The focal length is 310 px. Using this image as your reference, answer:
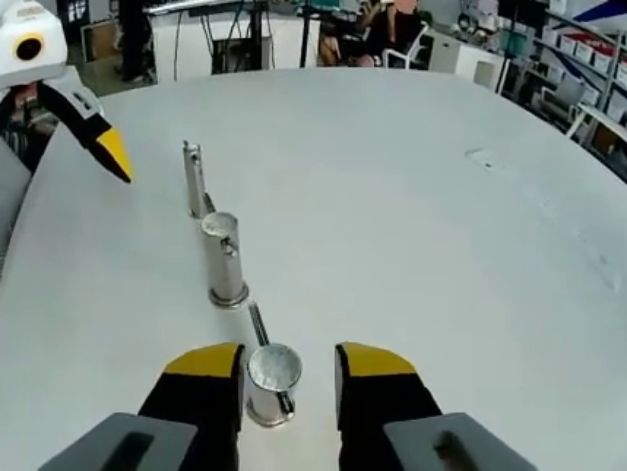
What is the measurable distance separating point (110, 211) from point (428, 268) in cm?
28.3

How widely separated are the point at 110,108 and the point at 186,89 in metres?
0.147

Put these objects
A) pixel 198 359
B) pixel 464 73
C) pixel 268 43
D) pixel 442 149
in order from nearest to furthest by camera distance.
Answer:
pixel 198 359, pixel 442 149, pixel 268 43, pixel 464 73

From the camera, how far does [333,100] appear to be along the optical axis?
1.637 ft

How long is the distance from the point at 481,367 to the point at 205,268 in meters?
0.209

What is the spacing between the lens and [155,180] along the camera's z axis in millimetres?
282

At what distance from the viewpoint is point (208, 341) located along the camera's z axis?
173mm

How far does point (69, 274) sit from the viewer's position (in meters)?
0.184

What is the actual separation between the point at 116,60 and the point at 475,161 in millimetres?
5329

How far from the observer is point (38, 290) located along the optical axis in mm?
166

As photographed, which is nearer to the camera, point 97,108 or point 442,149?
point 97,108

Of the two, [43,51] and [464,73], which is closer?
[43,51]

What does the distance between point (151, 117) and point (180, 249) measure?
0.936ft

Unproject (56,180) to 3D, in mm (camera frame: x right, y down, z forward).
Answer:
(-293, -57, 262)

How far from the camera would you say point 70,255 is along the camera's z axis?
0.196m

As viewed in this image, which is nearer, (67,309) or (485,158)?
(67,309)

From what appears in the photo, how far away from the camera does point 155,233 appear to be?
0.231 m

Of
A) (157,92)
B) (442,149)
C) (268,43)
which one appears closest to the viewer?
(442,149)

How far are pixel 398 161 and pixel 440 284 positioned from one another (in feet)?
0.601

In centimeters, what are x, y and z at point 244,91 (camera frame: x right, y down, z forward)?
(-11.7, -25.4, 49.7)

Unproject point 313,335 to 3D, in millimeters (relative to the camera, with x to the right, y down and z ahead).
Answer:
(1, 62, 187)

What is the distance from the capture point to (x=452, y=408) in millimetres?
156

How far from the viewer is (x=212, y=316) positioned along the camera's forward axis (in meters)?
0.186
